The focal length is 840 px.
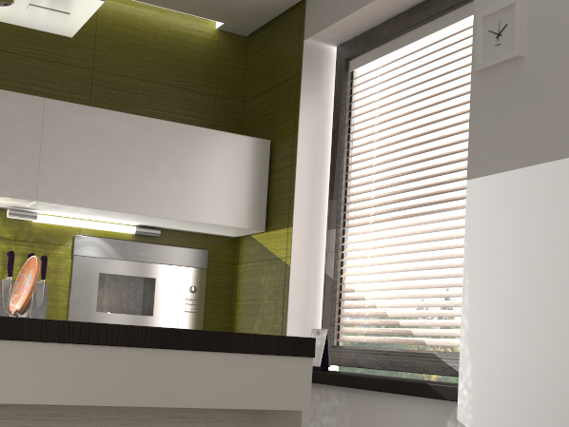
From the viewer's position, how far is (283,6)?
13.0 feet

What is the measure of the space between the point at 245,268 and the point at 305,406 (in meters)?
1.88

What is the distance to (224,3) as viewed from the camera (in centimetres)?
396

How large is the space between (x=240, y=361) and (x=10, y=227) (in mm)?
1899

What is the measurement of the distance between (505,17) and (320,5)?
1.38 metres

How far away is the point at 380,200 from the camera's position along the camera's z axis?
1205 centimetres

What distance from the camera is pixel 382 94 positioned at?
12.3m

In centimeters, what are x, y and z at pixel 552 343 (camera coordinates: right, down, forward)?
(70, 34, 221)

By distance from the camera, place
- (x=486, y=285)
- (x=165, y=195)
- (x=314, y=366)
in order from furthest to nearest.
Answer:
(x=165, y=195) > (x=314, y=366) > (x=486, y=285)

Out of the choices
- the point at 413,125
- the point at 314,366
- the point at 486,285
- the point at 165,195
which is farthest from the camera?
the point at 413,125

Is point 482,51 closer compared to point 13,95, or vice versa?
point 482,51

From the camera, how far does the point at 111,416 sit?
7.12 ft

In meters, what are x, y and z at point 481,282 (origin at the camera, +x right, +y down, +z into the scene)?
(0.58, 0.20, 2.47)

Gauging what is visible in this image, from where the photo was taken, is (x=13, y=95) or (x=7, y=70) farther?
(x=7, y=70)

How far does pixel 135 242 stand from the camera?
393 centimetres

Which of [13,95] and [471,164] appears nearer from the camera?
[471,164]

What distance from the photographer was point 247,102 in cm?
429

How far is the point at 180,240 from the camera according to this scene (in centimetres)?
406

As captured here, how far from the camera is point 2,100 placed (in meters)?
3.39

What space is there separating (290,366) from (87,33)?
2319 mm

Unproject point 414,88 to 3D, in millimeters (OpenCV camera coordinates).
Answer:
(1843, -1763, 12229)

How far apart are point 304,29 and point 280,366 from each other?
6.80 ft

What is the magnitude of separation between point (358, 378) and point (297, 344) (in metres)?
0.89
